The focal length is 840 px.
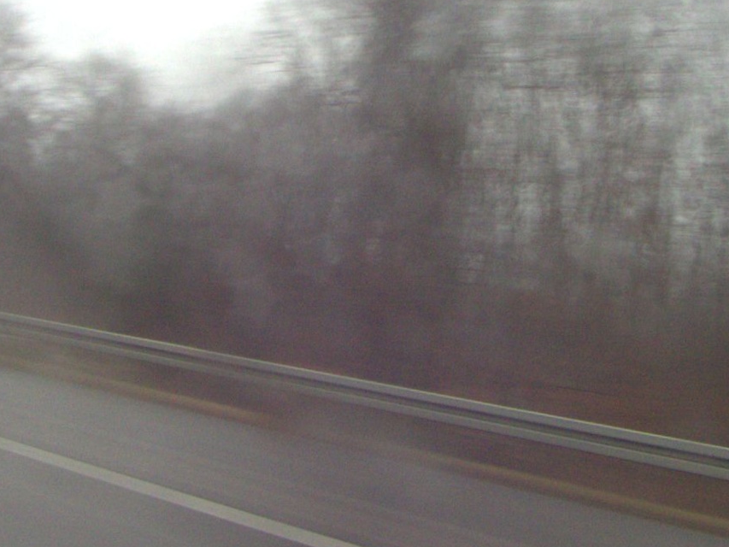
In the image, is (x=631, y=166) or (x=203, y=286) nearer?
(x=203, y=286)

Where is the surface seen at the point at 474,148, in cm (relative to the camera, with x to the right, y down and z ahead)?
(329, -362, 2580)

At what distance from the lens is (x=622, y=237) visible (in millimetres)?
26957

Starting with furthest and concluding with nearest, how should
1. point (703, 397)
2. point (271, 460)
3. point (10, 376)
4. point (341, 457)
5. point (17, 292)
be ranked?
point (17, 292) → point (703, 397) → point (10, 376) → point (341, 457) → point (271, 460)

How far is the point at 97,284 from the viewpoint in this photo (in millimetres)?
28145

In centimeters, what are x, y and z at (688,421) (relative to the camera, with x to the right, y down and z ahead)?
(765, 338, 2030)

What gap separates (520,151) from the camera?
2242 cm

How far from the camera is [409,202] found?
87.7 feet

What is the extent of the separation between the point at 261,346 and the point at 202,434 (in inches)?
654

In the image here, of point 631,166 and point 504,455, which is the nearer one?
point 504,455

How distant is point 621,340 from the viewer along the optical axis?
87.0 feet

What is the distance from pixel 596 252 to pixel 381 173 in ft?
23.6

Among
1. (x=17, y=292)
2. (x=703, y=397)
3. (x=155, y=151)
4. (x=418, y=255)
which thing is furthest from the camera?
(x=17, y=292)

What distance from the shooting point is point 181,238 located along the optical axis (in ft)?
85.6

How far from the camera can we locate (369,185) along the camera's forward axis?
27.0 m

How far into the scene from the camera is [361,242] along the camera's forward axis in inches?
1070

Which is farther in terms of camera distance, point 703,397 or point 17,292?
point 17,292

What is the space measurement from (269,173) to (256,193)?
31.4 inches

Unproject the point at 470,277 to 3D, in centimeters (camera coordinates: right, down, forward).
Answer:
(297, 11, 2410)

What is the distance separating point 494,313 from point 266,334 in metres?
8.19

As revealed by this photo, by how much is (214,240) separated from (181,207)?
2.87 metres

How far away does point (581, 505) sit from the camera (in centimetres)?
838

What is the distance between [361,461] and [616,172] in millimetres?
16468
